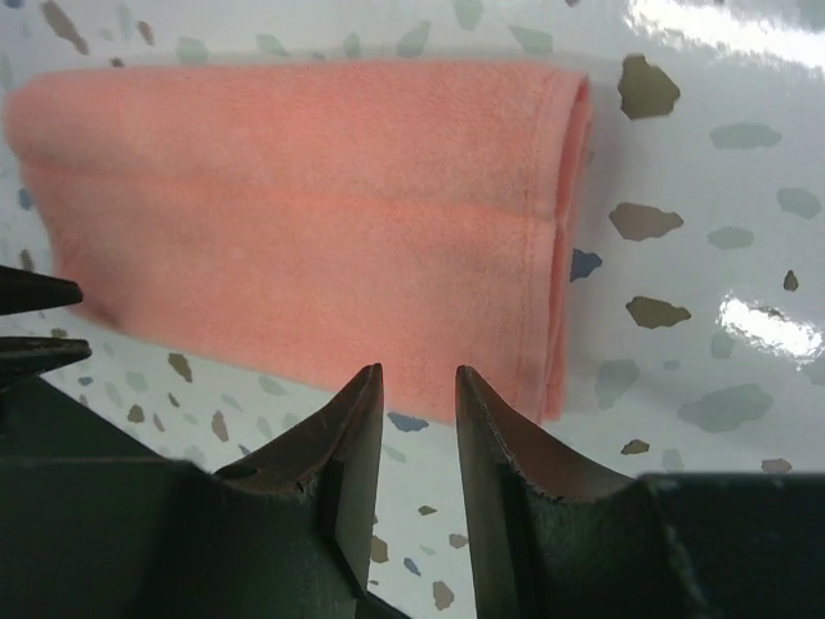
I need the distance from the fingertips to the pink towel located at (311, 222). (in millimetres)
74 millimeters
